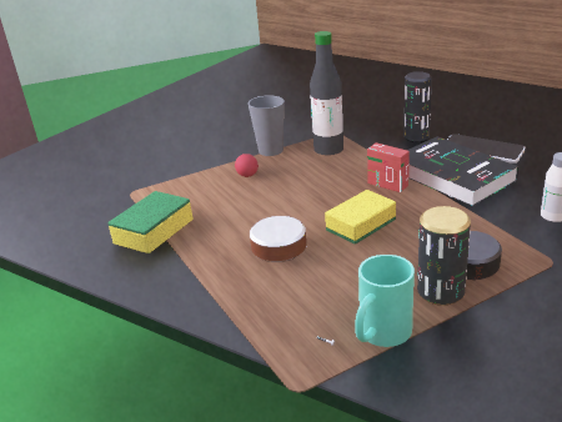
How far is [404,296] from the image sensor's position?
76.9 cm

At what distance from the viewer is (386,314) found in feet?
2.55

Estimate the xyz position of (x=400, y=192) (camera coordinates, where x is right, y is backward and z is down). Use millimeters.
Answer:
(211, -1138, -32)

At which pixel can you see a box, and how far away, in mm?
[387,167], 1132 mm

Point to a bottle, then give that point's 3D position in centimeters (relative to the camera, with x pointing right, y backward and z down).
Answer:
[326, 99], at (8.7, -123.3, -21.0)

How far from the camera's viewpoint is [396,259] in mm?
808

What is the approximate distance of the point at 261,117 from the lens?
49.58 inches

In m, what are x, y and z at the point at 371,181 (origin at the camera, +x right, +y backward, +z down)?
(0.164, -1.169, -0.053)

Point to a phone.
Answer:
(491, 147)

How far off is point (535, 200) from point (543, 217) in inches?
2.33

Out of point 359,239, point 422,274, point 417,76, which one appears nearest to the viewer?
point 422,274

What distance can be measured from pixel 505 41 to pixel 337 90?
575 millimetres

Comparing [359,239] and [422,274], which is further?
[359,239]

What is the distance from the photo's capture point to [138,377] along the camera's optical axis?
5.455 ft

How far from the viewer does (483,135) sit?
1.32 meters

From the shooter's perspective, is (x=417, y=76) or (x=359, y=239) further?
(x=417, y=76)

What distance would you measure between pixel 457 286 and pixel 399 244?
0.17 meters

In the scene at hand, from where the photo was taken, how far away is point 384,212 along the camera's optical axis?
1.03m

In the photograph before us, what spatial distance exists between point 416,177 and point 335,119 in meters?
0.20

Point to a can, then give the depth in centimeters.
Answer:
(277,239), 97.7 centimeters

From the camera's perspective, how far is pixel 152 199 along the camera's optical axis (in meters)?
1.10
